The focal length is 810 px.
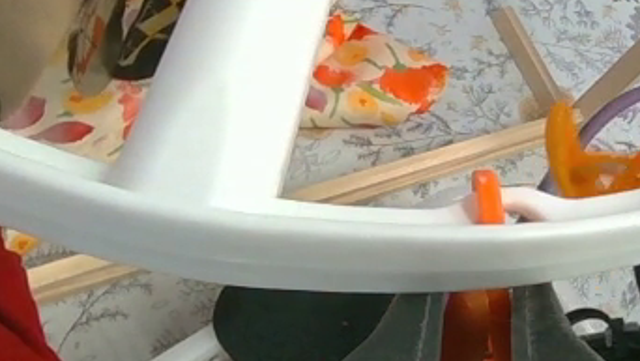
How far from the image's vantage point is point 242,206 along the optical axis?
11.4cm

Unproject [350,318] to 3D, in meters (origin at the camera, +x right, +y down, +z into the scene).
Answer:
(0.021, 0.083, 0.492)

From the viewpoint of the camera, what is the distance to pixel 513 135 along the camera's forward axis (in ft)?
2.288

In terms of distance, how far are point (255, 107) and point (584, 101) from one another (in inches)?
24.55

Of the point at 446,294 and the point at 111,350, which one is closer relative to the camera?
the point at 446,294

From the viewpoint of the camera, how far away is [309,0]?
130mm

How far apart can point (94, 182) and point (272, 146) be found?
24 millimetres

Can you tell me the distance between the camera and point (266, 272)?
0.376 feet

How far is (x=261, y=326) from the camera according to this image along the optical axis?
0.469 m

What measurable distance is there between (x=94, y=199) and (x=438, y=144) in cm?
60.2

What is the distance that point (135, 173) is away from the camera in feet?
0.375

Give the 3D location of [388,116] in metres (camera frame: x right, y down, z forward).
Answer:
(0.058, -0.052, 0.663)

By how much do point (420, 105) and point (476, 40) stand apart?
0.473ft

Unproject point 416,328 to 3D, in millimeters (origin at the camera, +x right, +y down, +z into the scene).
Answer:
(13, 20, 107)

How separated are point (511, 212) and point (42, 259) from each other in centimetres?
46.3

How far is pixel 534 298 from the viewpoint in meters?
0.117

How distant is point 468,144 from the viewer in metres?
0.681

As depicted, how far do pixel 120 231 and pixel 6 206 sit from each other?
1.5 cm

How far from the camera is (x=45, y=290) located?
53.0cm
